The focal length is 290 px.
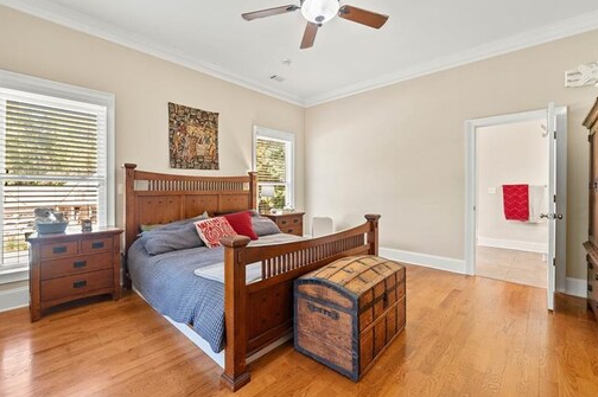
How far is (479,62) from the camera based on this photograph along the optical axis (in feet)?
13.4

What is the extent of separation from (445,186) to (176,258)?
373 cm

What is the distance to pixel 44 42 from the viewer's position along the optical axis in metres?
2.80

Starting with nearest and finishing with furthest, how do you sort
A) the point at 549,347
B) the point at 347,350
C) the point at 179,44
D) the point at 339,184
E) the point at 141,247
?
the point at 347,350 < the point at 549,347 < the point at 141,247 < the point at 179,44 < the point at 339,184

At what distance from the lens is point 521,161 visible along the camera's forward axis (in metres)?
5.99

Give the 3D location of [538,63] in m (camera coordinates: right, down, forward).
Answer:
(2.80, -1.59, 3.69)

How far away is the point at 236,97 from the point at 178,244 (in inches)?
105

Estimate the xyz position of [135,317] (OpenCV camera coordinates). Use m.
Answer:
(-1.53, 1.11, 2.64)

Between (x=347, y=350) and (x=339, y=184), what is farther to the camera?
(x=339, y=184)

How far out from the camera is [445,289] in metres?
3.59

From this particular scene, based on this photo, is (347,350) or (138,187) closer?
(347,350)

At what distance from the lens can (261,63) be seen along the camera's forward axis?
4.22 metres

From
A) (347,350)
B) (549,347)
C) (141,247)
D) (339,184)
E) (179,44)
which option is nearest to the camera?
(347,350)

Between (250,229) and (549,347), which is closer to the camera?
(549,347)

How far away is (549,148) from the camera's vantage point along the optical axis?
3.09 meters

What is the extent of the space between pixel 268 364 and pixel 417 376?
965 millimetres

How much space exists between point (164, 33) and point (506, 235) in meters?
6.90

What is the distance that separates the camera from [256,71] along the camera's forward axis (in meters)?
4.49

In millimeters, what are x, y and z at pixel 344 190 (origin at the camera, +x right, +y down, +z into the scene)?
(814, -147, 5469)

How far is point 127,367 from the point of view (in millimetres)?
1893

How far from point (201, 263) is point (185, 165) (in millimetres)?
1922

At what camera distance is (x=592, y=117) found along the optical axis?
2814 mm

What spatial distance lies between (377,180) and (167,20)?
12.2ft
